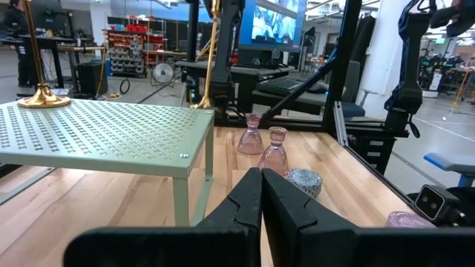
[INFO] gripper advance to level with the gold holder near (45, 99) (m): 0.270
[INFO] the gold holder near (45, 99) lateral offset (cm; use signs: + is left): 31.4
